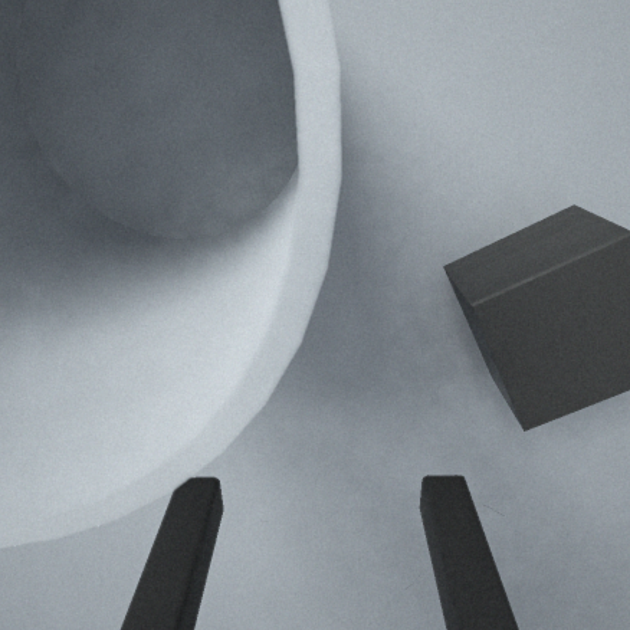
dist pixel [583, 299] to the mug located at [112, 200]: 5 in.
the mug located at [112, 200] depth: 5 in.
the block located at [560, 315] or pixel [350, 456] farther away: Pixel [350, 456].
camera-to-pixel [217, 473] distance: 7 in.
pixel [583, 299] depth value: 5 in.
